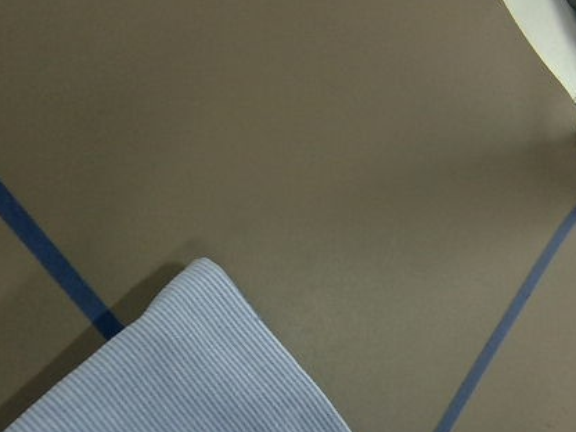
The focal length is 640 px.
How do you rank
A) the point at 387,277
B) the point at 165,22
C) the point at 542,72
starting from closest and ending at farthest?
the point at 165,22 < the point at 387,277 < the point at 542,72

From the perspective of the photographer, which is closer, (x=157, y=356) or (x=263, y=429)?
(x=157, y=356)

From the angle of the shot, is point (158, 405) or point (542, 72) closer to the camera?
point (158, 405)

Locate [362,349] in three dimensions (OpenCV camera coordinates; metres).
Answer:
(0.042, 0.076, 0.367)

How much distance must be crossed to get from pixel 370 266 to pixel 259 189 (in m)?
0.09

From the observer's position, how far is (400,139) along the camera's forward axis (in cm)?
42.5

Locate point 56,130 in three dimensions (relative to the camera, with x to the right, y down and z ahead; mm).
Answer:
(-108, -40, 295)

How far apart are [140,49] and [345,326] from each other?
7.33 inches

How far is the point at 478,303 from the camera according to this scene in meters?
0.43

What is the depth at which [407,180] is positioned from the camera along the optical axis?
1.379ft

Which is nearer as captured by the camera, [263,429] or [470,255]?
[263,429]

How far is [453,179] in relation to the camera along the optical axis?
0.45 metres

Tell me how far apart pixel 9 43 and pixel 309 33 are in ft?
0.59

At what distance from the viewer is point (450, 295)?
41.9 cm

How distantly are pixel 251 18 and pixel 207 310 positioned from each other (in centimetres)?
17.5

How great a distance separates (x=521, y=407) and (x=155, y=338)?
0.886 ft

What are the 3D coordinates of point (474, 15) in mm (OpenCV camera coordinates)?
(138, -148, 501)

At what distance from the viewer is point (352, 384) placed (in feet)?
1.17

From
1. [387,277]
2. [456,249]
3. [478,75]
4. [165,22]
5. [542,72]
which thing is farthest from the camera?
[542,72]

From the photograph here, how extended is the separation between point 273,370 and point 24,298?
0.12m

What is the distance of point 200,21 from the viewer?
0.36 meters

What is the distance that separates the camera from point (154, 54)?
335mm

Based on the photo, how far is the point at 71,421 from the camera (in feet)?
0.86
